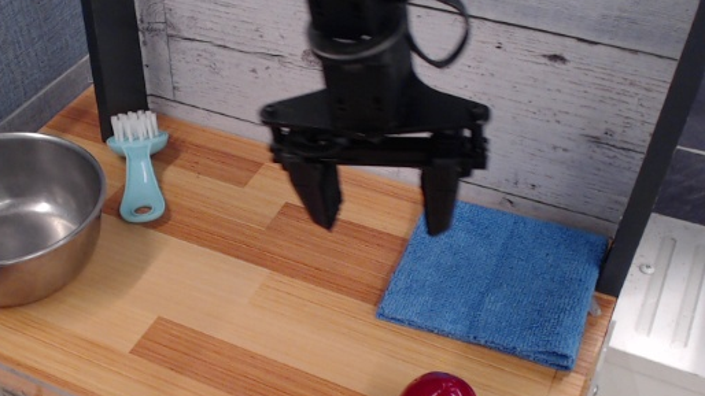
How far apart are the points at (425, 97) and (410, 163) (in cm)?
3.1
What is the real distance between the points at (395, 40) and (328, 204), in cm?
10.7
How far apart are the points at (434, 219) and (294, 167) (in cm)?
7.1
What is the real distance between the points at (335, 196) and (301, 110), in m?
0.060
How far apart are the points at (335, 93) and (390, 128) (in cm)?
2.9
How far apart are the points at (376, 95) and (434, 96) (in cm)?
3.5
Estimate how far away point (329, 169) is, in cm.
41.7
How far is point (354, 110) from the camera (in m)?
0.362
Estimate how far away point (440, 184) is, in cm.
37.6
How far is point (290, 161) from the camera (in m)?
0.394
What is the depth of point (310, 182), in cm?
40.2
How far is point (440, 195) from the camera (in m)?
0.382
